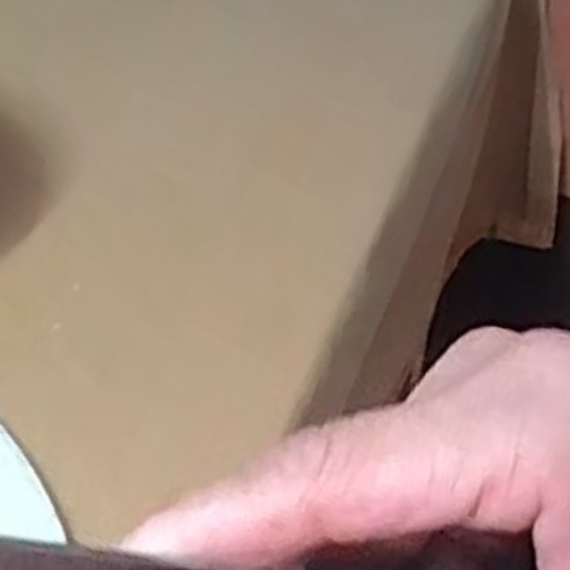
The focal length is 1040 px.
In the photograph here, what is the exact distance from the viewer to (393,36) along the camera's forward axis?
1170 mm

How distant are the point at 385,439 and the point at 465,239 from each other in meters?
1.077

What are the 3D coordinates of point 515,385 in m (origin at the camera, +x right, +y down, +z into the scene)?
(0.034, 0.015, 0.156)

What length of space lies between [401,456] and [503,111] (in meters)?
1.001

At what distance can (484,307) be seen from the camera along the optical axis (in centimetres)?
127.8

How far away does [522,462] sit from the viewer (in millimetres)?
153

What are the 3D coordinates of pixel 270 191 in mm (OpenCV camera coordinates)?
(-18, -117, 1291)

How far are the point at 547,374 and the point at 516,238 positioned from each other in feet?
3.647

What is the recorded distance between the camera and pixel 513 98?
1119 mm

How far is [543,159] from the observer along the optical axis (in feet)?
3.873

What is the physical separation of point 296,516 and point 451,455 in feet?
0.081

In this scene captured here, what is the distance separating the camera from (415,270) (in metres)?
1.230

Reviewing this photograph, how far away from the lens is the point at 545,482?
0.503 feet

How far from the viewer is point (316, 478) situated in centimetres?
15.8

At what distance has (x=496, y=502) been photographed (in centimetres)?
15.5

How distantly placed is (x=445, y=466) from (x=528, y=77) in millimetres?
1039

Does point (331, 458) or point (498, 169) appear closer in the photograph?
point (331, 458)

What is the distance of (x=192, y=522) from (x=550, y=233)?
44.41 inches

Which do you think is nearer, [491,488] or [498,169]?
[491,488]

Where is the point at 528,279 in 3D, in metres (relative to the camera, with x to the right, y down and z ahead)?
(0.295, -0.008, 1.283)
